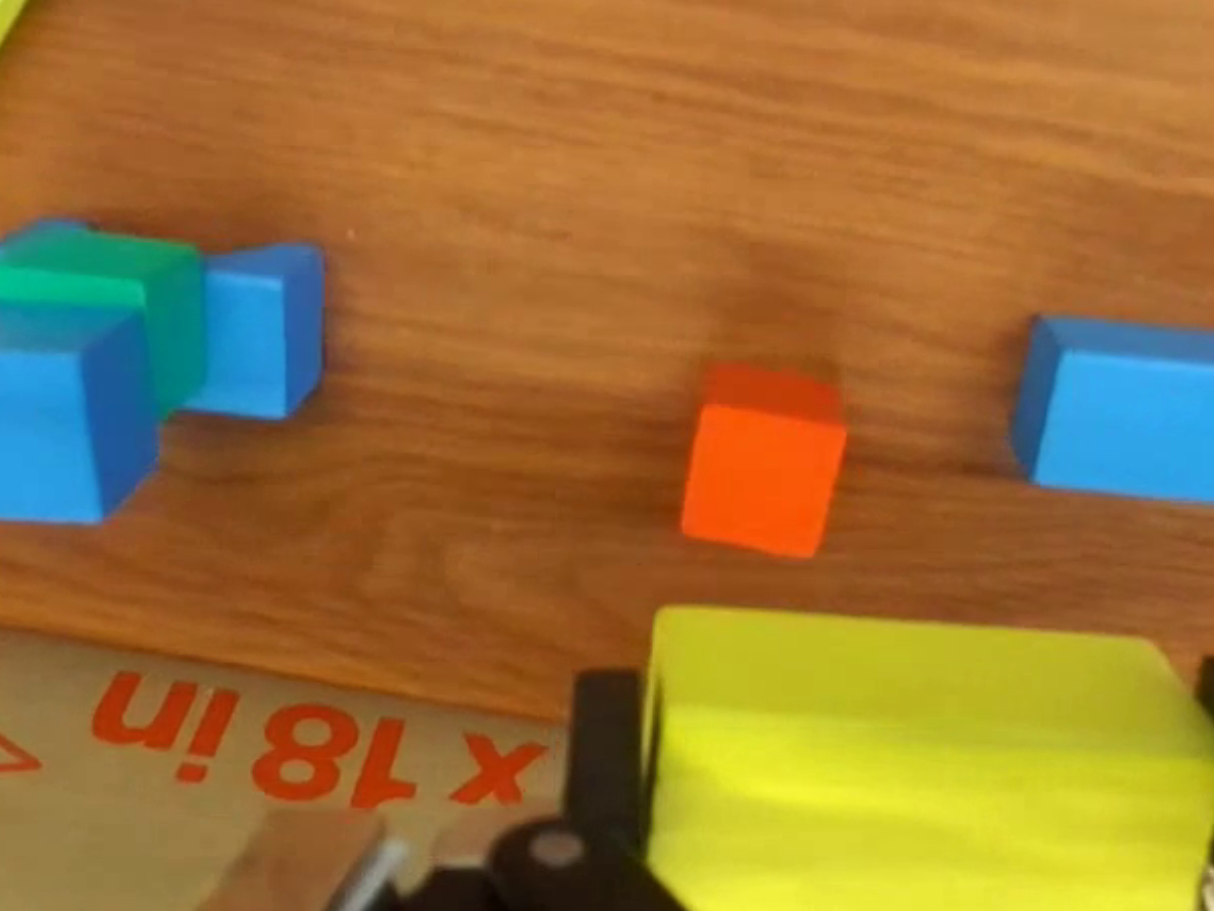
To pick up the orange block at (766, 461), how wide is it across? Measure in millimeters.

approx. 30 mm

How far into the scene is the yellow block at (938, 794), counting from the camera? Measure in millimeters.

approx. 153 mm

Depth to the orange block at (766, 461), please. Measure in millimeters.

approx. 297 mm

